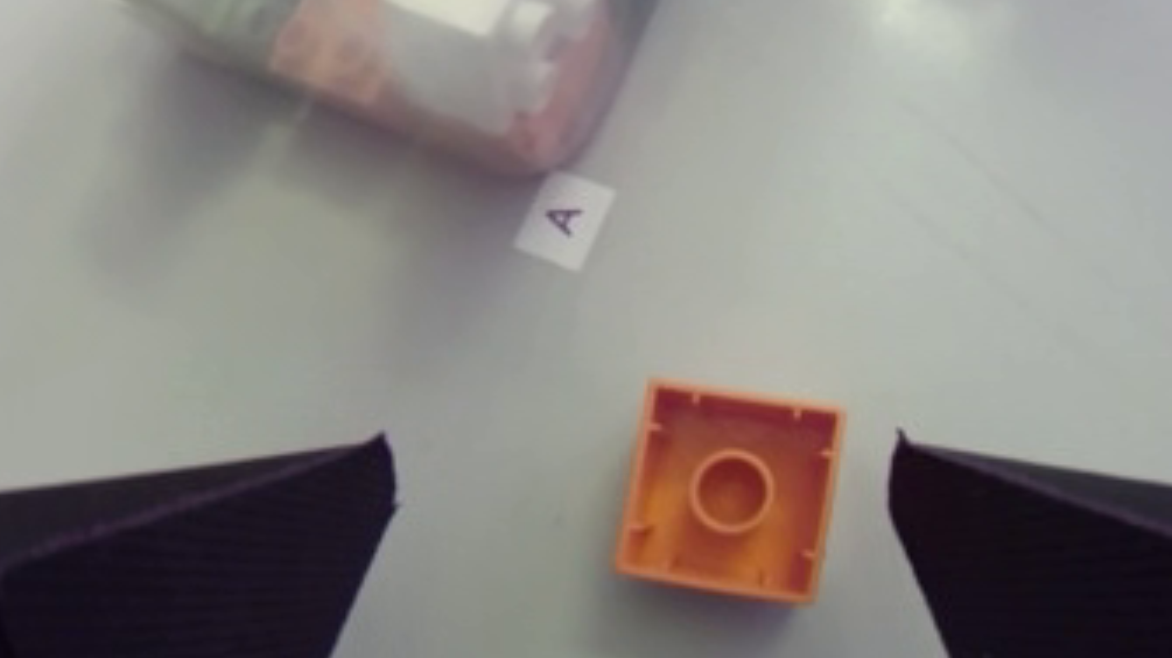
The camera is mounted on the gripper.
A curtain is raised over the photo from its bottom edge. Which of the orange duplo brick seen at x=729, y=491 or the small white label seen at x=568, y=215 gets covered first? The orange duplo brick
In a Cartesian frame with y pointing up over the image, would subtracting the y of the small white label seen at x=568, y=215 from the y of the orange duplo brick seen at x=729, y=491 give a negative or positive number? Negative
